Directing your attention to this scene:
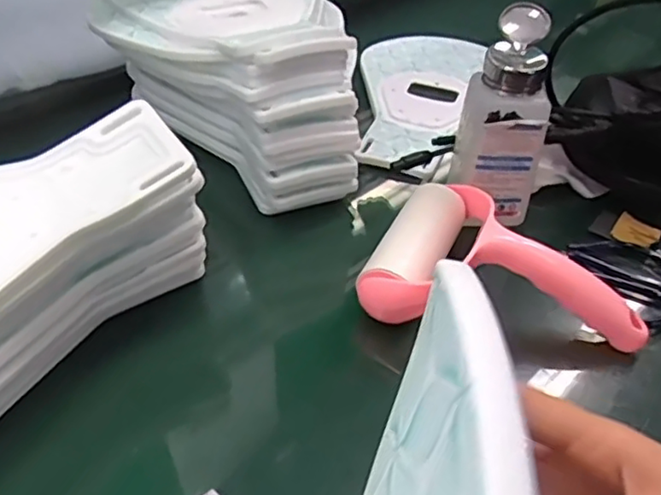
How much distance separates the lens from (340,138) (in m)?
0.450

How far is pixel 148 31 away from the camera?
49.2 centimetres

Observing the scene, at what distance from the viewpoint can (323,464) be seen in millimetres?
1142

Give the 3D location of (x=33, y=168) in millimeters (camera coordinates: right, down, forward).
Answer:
(-163, -43, 365)

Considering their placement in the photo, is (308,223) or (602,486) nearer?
(602,486)

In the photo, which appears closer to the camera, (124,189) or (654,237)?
(124,189)

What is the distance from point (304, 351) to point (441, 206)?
65.2 cm

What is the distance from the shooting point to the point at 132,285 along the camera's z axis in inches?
15.32

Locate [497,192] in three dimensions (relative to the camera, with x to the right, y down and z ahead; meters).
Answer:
(0.121, -0.039, 0.454)

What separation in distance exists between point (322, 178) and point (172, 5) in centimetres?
18.7

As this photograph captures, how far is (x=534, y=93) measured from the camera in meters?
0.410

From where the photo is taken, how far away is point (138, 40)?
1.592 ft

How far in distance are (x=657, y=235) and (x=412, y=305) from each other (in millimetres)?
222

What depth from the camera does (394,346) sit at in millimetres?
411

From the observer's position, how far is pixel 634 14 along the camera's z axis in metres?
1.277

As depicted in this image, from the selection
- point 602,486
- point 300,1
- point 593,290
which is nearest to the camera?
point 602,486

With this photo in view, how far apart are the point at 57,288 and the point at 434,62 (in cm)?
46.2

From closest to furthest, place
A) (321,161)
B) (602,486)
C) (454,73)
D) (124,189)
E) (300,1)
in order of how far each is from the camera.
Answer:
(602,486)
(124,189)
(321,161)
(300,1)
(454,73)

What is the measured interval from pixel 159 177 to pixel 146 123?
4.4cm

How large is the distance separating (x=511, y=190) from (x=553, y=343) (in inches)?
4.50

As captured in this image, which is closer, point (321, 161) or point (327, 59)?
point (327, 59)

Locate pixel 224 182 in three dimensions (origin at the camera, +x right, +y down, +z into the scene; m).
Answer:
(-0.089, -0.055, 0.549)

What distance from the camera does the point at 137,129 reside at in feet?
1.199
